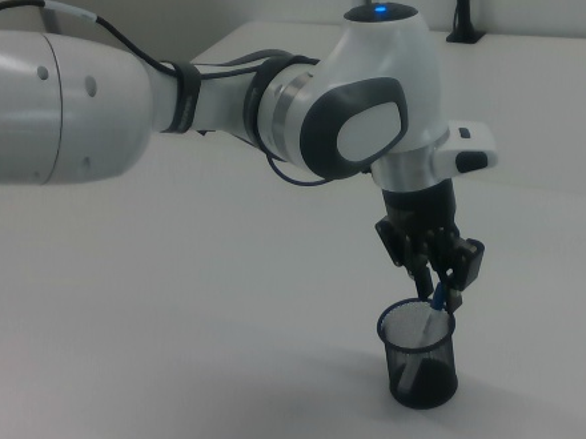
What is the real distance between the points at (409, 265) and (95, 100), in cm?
45.7
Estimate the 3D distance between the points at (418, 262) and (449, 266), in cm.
5.4
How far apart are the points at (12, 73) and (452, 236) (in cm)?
47.6
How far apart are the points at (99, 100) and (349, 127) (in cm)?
22.4
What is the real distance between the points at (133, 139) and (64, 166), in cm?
5.3
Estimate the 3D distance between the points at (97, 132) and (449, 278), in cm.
44.7
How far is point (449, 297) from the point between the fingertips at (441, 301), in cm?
3.7
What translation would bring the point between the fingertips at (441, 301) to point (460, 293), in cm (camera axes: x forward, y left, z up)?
-3.5, -1.7, 1.3
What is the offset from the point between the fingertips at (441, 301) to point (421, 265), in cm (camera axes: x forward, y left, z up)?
-0.8, 2.4, 4.2
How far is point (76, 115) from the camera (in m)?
0.55
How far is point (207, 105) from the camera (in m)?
0.75
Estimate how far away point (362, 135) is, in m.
0.71
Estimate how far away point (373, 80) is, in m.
0.72
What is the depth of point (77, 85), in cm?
55.2
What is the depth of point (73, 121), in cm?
55.1
